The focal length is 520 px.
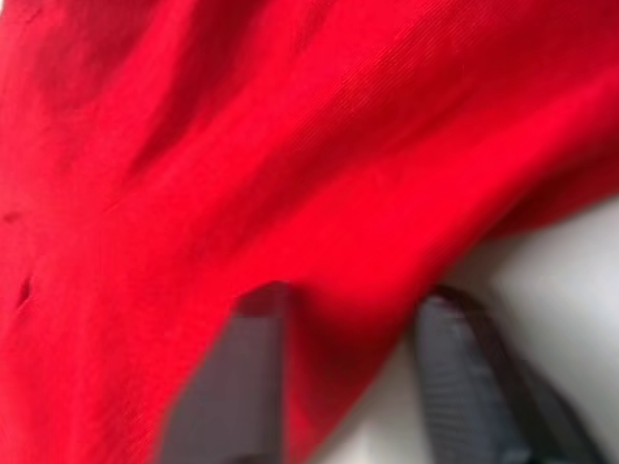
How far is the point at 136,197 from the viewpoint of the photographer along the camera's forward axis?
0.121 metres

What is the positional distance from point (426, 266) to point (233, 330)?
1.28 inches

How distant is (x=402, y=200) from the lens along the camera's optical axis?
3.47 inches

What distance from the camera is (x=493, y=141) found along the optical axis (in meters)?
0.083

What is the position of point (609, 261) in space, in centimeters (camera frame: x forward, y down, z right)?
(9.1, 0.5, 5.2)

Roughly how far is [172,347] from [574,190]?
82mm

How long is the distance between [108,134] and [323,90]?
2.39 inches

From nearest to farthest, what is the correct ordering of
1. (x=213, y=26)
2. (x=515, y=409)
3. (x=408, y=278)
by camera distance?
(x=515, y=409), (x=408, y=278), (x=213, y=26)

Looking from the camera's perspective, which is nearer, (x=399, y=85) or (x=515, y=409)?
(x=515, y=409)

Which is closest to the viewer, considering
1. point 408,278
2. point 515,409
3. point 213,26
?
point 515,409

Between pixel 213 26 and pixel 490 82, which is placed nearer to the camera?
pixel 490 82

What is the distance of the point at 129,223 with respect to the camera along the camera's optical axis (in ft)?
0.392

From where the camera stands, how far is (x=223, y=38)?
0.379 feet

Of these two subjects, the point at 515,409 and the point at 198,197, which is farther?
the point at 198,197

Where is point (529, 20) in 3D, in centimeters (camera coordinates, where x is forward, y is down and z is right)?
(8.0, -3.2, 3.4)

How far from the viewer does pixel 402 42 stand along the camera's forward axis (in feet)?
0.286

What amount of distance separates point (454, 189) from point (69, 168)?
9.8cm

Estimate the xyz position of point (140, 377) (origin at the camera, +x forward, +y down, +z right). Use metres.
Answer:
(0.108, 0.031, -0.037)

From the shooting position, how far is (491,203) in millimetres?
80

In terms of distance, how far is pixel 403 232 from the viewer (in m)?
0.086

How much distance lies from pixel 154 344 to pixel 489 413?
0.241ft

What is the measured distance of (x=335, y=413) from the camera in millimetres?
93

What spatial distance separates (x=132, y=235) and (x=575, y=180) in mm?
90
